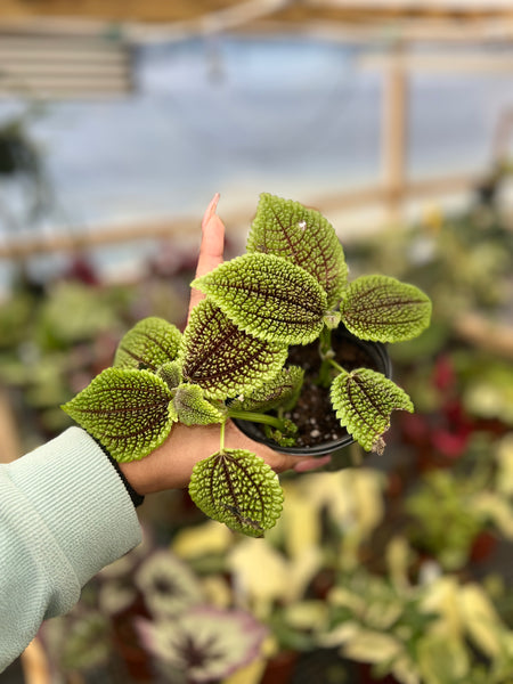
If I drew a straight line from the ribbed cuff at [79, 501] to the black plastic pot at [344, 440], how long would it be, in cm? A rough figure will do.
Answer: 16 cm
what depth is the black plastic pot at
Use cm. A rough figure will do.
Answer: 49 cm
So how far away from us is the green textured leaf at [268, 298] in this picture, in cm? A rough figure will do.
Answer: 47 cm
